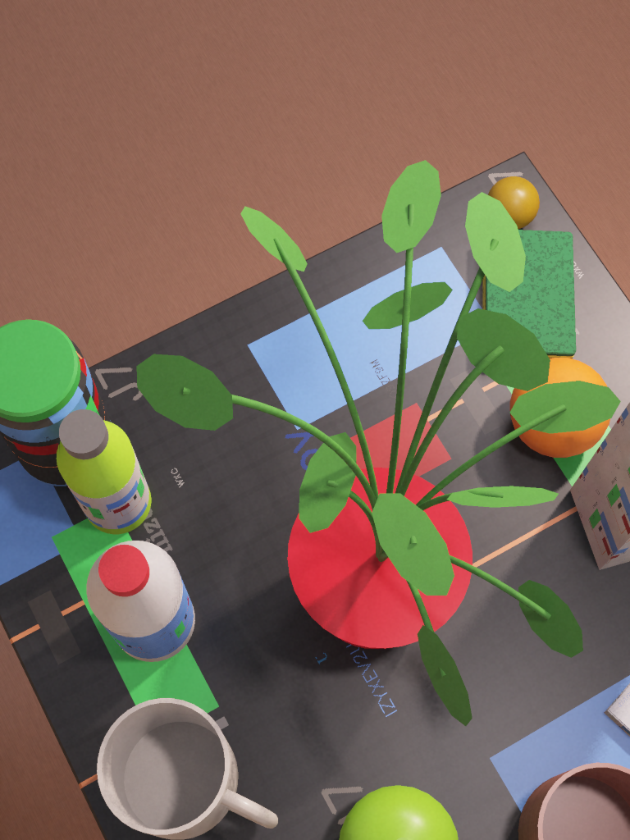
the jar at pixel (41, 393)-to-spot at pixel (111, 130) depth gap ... 1208 mm
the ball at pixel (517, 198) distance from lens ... 1010 mm
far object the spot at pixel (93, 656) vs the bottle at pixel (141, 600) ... the spot at pixel (93, 656)
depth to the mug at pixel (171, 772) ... 894 mm
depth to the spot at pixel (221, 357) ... 1007 mm
